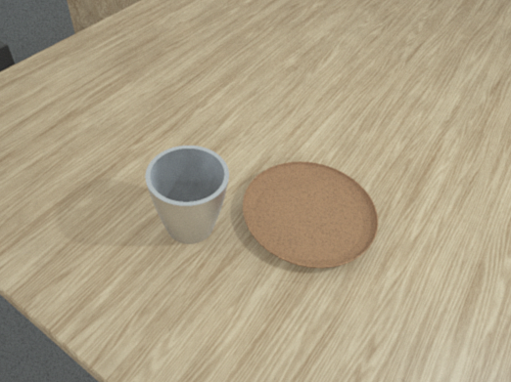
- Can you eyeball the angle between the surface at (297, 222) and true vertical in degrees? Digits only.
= 90
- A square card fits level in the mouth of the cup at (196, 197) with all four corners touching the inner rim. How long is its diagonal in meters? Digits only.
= 0.077
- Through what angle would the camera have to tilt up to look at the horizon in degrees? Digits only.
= 48
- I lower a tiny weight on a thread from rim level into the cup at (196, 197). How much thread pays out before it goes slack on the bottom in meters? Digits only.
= 0.085
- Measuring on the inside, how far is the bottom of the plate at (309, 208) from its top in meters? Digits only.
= 0.011
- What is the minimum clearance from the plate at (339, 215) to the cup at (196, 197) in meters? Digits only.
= 0.031
